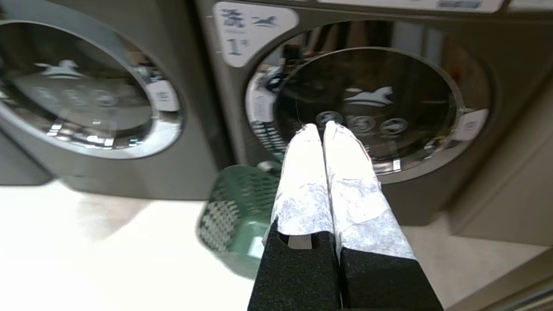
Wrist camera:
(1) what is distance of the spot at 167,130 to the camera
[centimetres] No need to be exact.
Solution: It's about 100 cm away.
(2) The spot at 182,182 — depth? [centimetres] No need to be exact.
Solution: It's 124 cm away.
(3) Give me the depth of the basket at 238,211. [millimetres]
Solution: Roughly 1212 mm.
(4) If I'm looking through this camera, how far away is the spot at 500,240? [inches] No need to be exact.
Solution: Its depth is about 48 in.
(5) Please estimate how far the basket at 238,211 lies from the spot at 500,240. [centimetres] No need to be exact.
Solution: Somewhere around 90 cm.
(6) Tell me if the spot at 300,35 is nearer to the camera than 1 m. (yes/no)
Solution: Yes.
